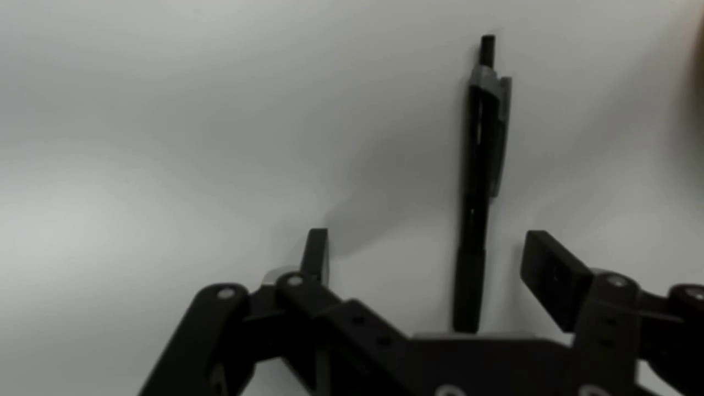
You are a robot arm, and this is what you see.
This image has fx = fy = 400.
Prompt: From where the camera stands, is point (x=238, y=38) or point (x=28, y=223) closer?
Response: point (x=238, y=38)

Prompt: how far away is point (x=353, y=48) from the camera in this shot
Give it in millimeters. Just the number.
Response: 140

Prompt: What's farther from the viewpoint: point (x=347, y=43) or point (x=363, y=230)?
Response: point (x=363, y=230)

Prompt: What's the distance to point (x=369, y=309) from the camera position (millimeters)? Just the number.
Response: 97

